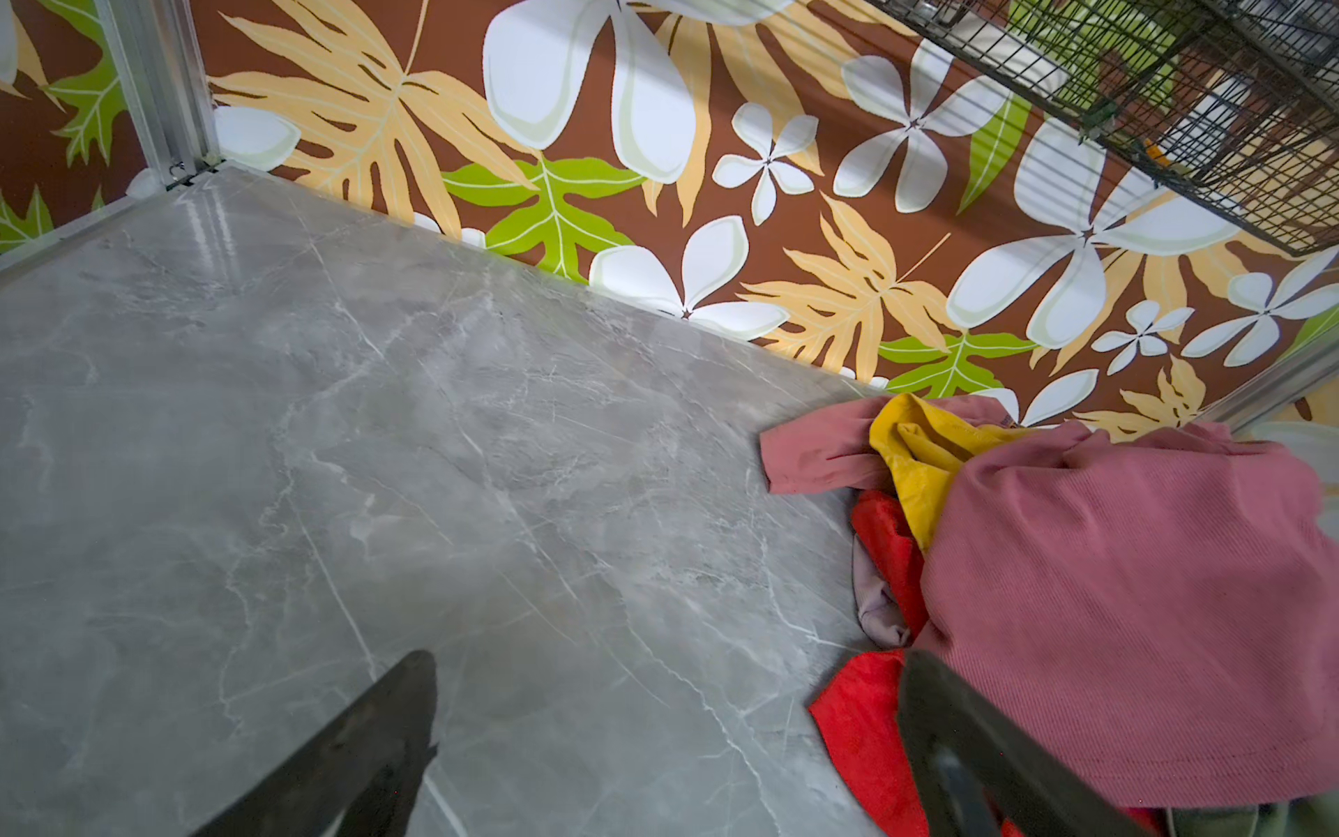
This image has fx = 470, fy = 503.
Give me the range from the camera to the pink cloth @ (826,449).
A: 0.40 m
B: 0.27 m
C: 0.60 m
A: 0.40 m

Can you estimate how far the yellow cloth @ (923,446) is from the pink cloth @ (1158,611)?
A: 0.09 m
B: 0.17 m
B: 0.17 m

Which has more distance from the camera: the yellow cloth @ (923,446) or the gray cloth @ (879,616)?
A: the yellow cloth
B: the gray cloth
A: the yellow cloth

